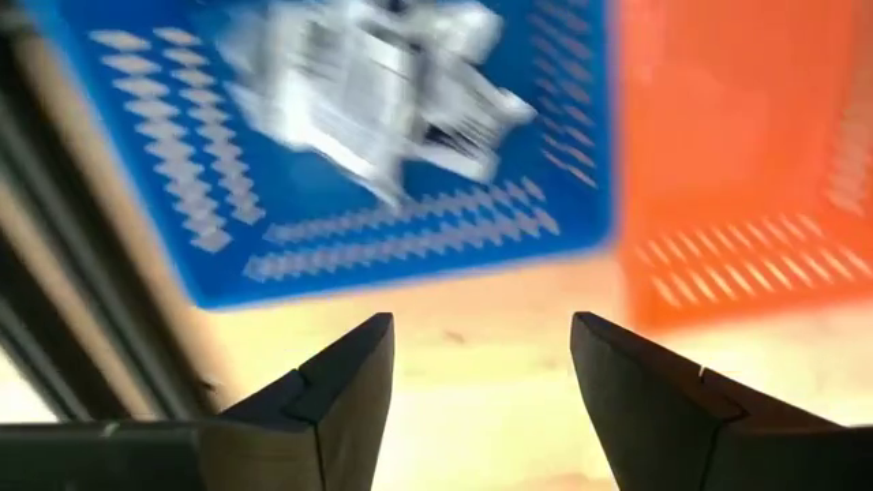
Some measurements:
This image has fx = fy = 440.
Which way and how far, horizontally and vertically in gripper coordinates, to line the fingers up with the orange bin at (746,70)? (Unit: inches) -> Right by 4.2 inches, then up by 2.5 inches
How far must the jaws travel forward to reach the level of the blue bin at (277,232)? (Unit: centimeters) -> About 8.3 centimeters
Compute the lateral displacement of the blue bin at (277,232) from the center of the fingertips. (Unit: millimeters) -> Left by 80 millimeters
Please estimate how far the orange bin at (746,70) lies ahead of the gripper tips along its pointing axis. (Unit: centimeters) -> About 8.3 centimeters
